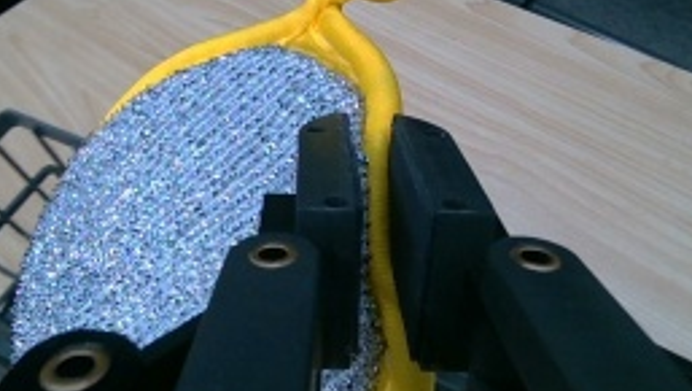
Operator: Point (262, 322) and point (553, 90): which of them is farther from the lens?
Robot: Point (553, 90).
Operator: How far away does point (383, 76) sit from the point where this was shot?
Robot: Roughly 4.8 in.
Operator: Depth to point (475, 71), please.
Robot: Roughly 14.6 in.
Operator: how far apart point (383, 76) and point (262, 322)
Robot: Roughly 2.9 in.
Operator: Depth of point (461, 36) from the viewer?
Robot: Roughly 15.4 in.
